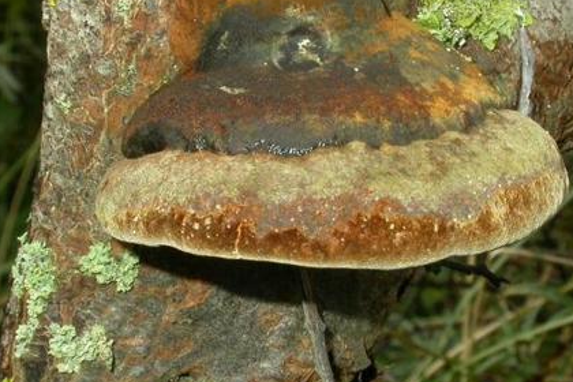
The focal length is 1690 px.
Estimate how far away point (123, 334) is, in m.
0.43
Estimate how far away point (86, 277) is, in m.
0.42
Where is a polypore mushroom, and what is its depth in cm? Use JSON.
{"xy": [321, 135], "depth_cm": 35.6}
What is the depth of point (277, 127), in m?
0.36
